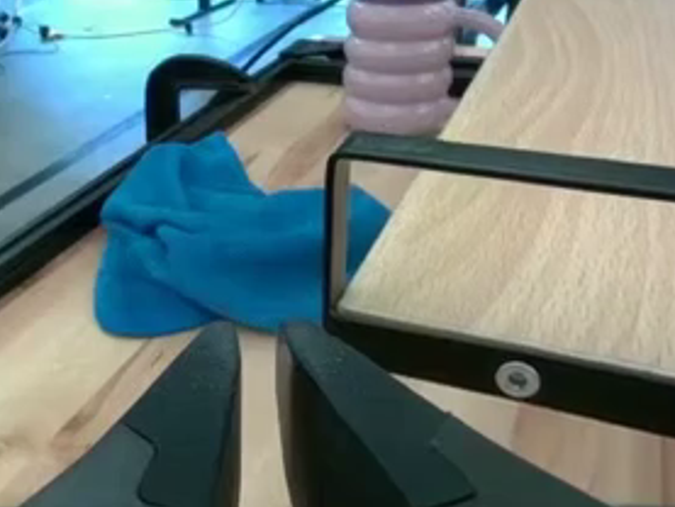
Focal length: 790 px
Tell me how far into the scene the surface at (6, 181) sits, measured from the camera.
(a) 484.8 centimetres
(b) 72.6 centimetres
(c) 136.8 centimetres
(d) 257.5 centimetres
(d) 257.5 centimetres
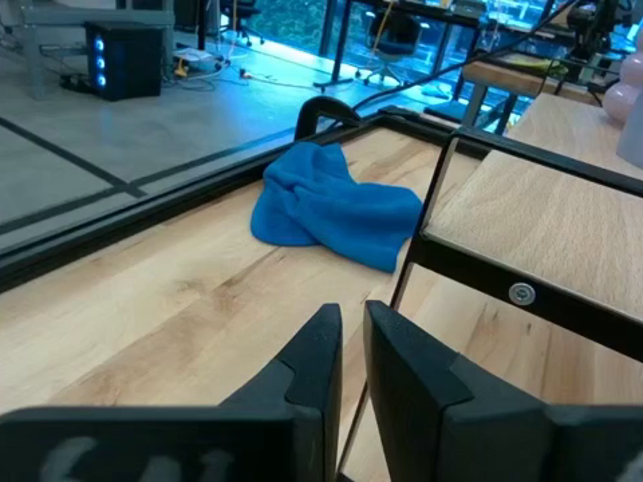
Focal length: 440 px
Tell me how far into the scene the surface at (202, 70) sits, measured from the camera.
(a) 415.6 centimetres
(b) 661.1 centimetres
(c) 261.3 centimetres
(a) 415.6 centimetres
